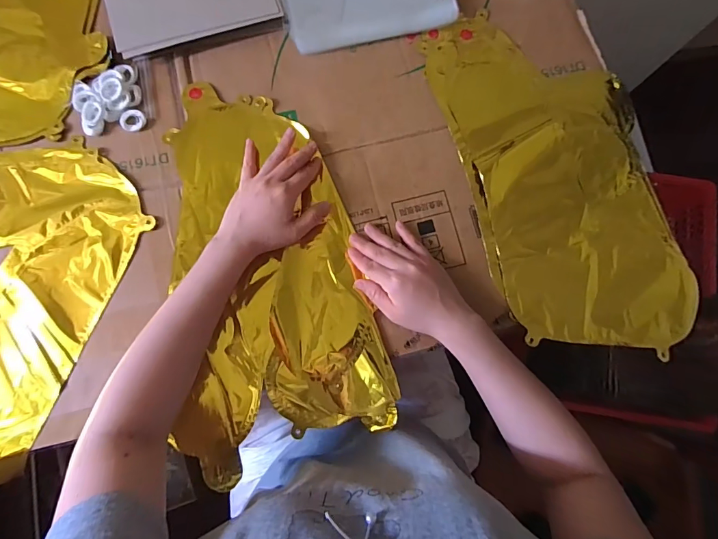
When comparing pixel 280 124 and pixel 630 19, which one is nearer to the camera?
pixel 280 124

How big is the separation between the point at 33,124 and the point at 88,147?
75 millimetres

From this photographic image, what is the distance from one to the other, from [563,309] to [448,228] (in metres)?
0.159

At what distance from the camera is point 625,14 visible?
1.215 metres

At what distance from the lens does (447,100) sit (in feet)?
1.607

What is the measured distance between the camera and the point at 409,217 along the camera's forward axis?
0.466 meters

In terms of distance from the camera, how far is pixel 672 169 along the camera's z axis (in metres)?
1.286

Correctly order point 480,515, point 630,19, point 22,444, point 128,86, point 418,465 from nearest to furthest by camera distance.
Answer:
point 480,515 < point 418,465 < point 22,444 < point 128,86 < point 630,19

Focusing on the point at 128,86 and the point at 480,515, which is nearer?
the point at 480,515

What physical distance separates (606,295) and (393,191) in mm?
272

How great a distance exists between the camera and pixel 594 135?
47.9 cm

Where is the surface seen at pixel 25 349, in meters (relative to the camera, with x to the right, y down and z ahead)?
(-0.348, 0.083, 0.420)

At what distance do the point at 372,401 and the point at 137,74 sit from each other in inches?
18.47

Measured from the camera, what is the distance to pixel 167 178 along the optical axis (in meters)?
0.461

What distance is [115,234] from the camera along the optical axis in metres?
0.441

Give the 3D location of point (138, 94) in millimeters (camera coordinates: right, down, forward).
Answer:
(-260, -206, 474)

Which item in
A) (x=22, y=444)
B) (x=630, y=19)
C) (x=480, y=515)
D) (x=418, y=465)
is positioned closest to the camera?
(x=480, y=515)

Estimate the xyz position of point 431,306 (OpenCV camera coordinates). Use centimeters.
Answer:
(7.2, 3.7, 40.5)

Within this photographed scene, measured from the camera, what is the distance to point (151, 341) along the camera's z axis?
0.367m

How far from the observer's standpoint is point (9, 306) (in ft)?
1.383

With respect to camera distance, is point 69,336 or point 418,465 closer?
point 418,465

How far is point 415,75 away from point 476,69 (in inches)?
3.02

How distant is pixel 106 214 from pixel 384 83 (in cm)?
35.6
